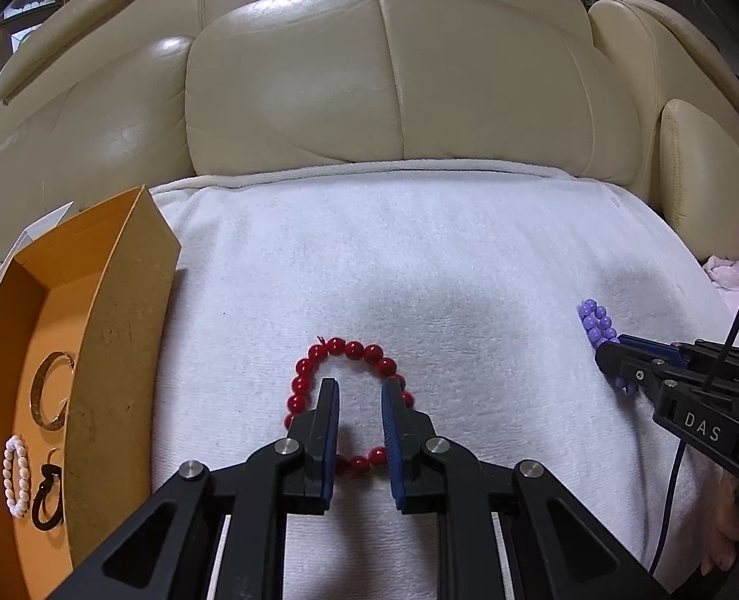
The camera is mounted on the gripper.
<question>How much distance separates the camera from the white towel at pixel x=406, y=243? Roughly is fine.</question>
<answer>Looks like 21 centimeters.</answer>
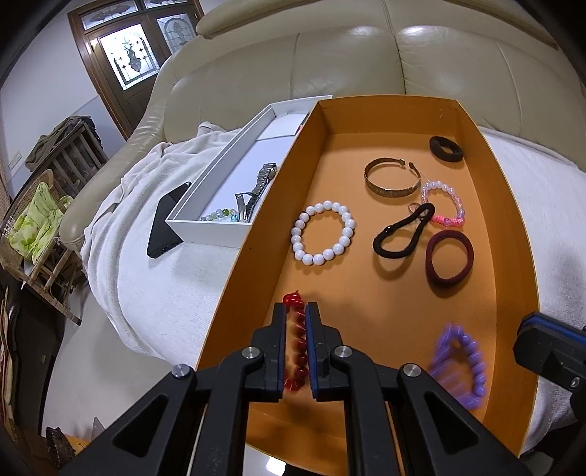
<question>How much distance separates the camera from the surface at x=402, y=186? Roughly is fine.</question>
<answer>Looks like 20 centimeters.</answer>
